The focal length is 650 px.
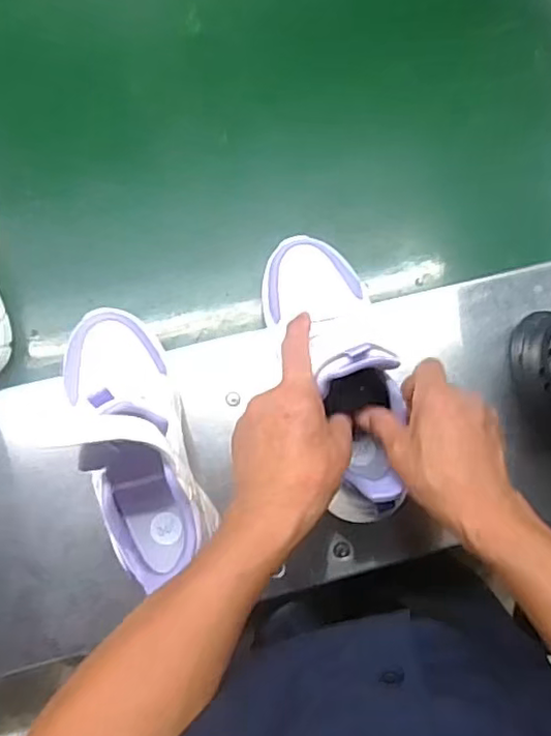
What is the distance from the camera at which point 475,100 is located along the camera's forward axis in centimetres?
66.6

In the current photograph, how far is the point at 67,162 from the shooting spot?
2.093 ft

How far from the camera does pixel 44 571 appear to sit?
562 mm

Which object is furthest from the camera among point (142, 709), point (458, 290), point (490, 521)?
point (458, 290)

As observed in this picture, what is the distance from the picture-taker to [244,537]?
385 millimetres

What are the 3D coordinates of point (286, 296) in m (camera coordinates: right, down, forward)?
(0.011, -0.059, 0.552)

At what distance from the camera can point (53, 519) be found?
56.7 cm

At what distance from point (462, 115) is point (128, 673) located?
59.6cm

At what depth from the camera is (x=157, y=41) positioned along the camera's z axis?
656 millimetres

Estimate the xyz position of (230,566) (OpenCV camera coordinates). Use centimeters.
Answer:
(-2.6, 11.6, 37.0)

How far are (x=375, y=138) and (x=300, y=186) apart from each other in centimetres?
8.9

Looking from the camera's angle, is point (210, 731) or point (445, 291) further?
point (445, 291)

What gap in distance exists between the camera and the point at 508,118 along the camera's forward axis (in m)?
0.67

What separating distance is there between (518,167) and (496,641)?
47.5cm

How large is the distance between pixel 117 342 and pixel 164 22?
1.096 feet

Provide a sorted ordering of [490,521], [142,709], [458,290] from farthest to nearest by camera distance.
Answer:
1. [458,290]
2. [490,521]
3. [142,709]

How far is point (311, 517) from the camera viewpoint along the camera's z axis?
1.335 ft

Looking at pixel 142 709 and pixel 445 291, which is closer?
pixel 142 709

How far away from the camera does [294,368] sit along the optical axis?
47.0 cm

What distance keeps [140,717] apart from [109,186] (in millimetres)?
486

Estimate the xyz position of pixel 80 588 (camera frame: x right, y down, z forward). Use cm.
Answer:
(-16.8, 19.1, 55.8)

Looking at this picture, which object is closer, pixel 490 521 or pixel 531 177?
pixel 490 521

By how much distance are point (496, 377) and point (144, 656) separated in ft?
1.36
